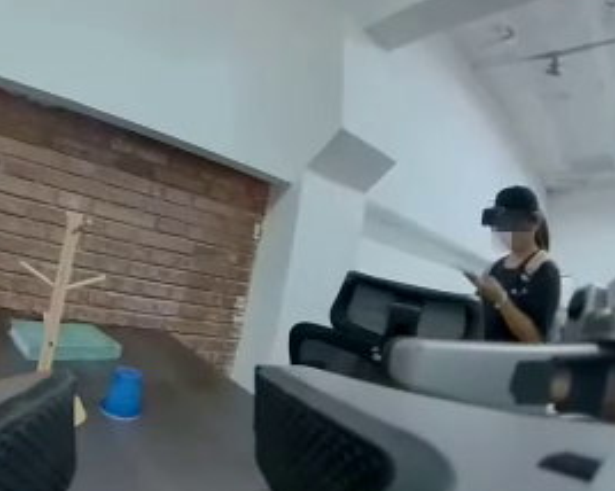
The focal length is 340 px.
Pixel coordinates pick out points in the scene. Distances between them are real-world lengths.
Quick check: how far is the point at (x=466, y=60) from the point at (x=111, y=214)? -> 320.5 centimetres
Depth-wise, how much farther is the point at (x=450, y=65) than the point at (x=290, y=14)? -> 133.6 centimetres
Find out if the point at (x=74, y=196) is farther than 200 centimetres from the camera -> no
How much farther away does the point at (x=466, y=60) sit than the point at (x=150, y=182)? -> 183.4 centimetres
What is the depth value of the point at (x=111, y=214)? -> 99.3 centimetres
